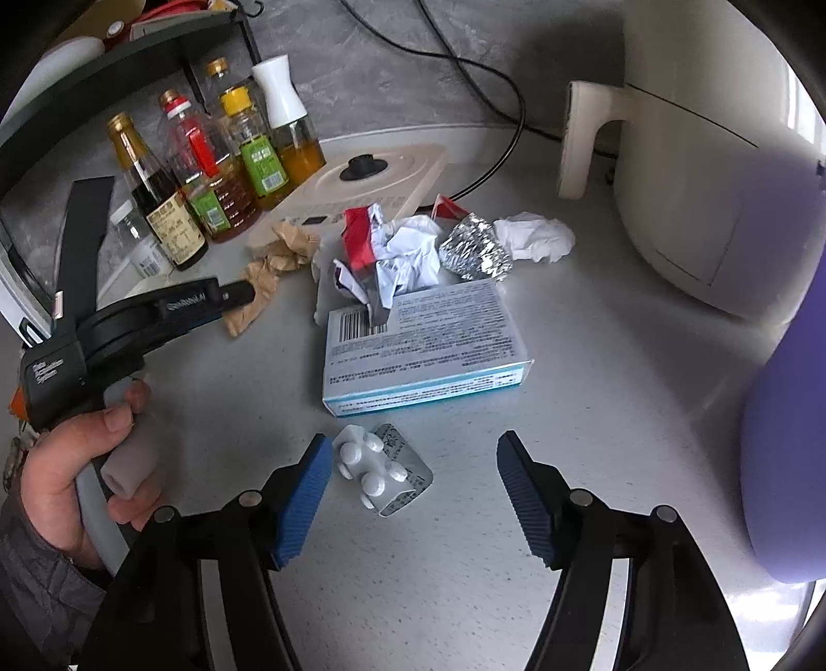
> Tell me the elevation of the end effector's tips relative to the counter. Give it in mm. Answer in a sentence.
The tips are 27mm up.
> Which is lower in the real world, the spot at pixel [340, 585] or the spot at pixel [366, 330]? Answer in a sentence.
It's the spot at pixel [340, 585].
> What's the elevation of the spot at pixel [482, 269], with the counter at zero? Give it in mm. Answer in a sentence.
It's 25mm up.
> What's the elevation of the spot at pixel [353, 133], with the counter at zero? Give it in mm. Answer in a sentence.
It's 51mm up.
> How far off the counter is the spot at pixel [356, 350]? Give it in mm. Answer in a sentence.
Its height is 22mm.
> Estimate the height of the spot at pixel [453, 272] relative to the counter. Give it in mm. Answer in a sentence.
Its height is 16mm.
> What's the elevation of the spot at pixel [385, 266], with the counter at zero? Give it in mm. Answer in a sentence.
It's 49mm up.
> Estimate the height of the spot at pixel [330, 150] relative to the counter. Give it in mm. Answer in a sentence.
It's 35mm up.
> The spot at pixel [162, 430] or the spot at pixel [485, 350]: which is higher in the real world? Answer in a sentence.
The spot at pixel [485, 350] is higher.
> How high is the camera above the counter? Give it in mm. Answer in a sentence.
It's 152mm up.
